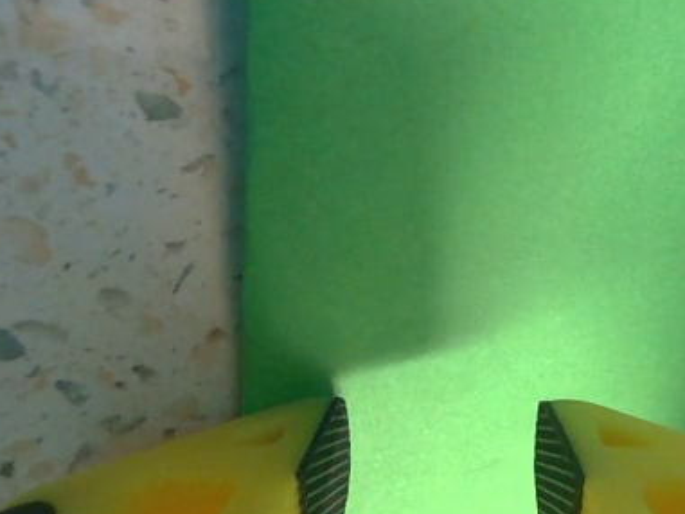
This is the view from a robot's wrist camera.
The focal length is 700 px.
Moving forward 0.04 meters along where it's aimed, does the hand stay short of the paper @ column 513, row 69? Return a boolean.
False
